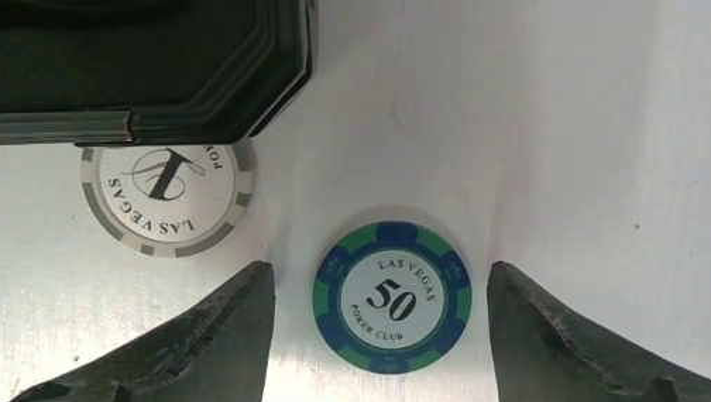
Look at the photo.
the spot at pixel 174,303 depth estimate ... 0.156 meters
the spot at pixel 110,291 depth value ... 0.155 meters
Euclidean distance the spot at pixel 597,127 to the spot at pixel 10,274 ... 0.150 meters
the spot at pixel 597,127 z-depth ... 0.146 meters
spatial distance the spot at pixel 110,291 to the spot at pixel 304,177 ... 0.057 meters
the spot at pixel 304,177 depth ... 0.149 meters
